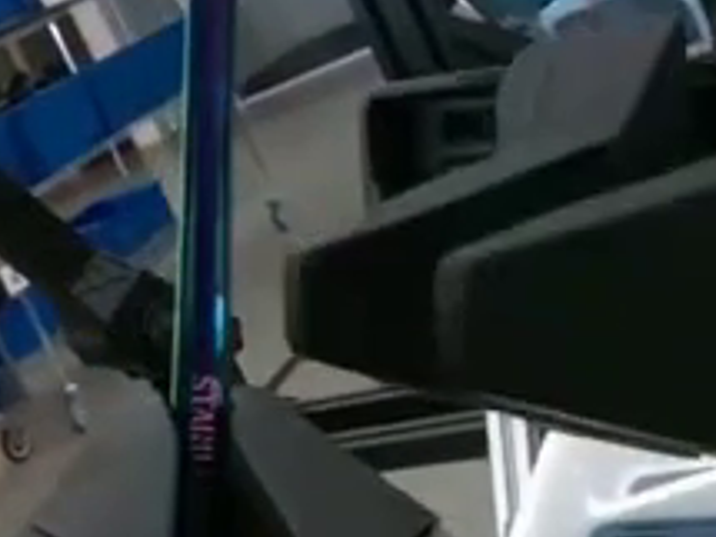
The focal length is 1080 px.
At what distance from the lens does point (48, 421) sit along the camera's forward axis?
3.64m

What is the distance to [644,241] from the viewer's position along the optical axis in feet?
0.36

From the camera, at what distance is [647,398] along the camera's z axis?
0.11m

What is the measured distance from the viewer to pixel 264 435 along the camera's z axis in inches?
3.71

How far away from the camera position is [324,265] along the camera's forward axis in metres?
0.12

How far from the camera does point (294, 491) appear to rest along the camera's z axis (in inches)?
3.24

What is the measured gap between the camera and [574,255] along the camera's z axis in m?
0.11

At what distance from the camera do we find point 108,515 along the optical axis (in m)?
0.07
